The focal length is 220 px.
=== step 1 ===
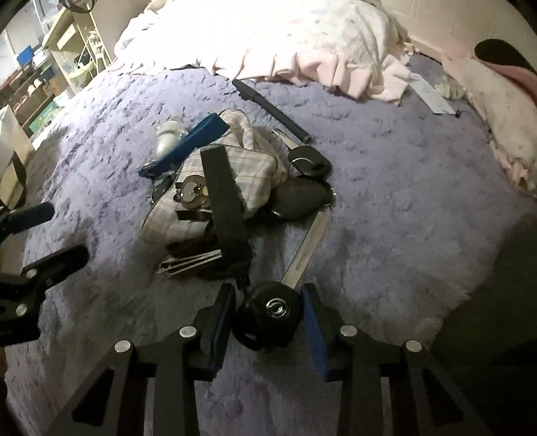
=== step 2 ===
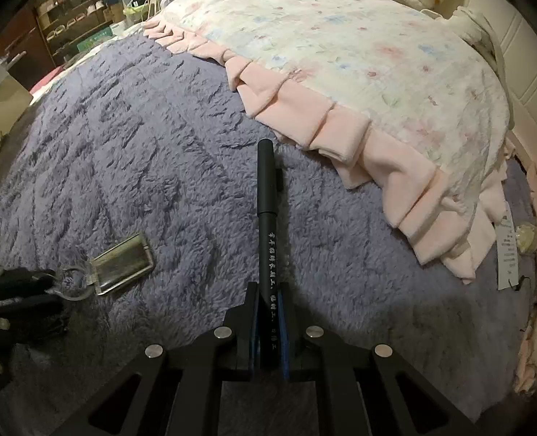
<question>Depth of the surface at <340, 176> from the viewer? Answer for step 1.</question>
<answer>7 in</answer>
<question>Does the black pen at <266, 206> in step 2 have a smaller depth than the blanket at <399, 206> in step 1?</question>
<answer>yes</answer>
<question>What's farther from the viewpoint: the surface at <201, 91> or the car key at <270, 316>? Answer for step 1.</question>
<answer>the surface at <201, 91></answer>
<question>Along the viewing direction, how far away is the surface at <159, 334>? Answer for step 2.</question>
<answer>4 in</answer>
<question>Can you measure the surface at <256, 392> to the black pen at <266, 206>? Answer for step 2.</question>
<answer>4 in</answer>
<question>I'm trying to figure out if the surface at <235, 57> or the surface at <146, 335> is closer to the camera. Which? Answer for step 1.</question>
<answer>the surface at <146, 335></answer>
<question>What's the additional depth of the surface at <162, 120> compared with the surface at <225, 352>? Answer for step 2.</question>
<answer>4 in</answer>
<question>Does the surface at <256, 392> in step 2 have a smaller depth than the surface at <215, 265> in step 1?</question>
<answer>yes</answer>
